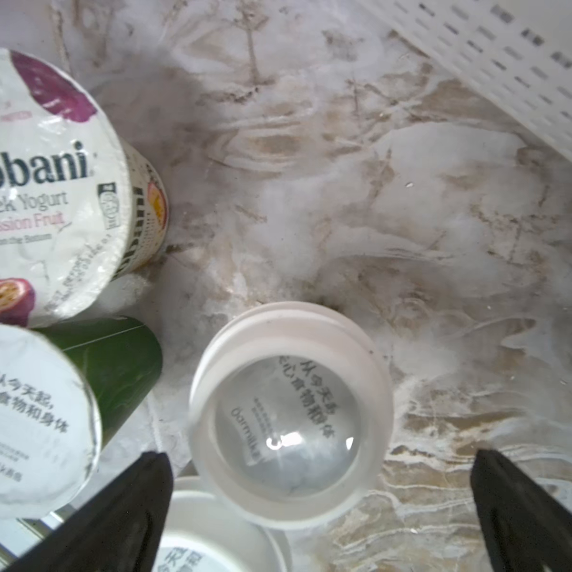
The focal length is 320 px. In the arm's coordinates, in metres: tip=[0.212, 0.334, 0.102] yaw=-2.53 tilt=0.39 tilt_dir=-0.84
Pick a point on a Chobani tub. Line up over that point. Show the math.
Chobani tub: pixel (26, 205)
Spot straight below the gripper: (327, 438)
Error right in the image: about -0.115 m
Error up in the image: about 0.076 m
Image right, in the arm's axes = (cos(yaw), sin(yaw)) = (cos(-2.53), sin(-2.53)) = (-0.819, -0.574)
Image up, in the arm's axes = (-sin(yaw), cos(yaw)) = (0.574, -0.819)
Move = error right * image right + error up * image up = -0.115 * (-0.819, -0.574) + 0.076 * (0.574, -0.819) = (0.138, 0.004) m
Goal = tip + move = (0.212, 0.334) + (0.138, 0.004) = (0.350, 0.338) m
Length of the move = sqrt(0.138^2 + 0.004^2) = 0.138 m
Lined up before moving (within 0.02 m)? 0.138 >= 0.02, so no
